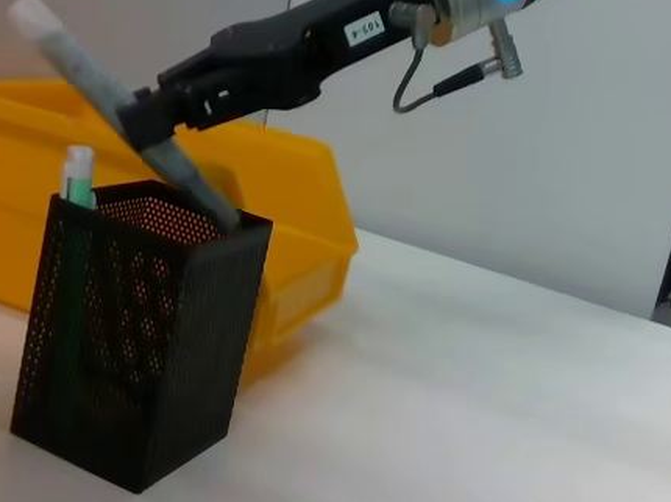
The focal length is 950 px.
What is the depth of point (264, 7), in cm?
88.2
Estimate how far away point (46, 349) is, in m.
0.409
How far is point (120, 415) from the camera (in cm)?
39.6
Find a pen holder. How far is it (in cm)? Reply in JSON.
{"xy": [142, 307], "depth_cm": 38.8}
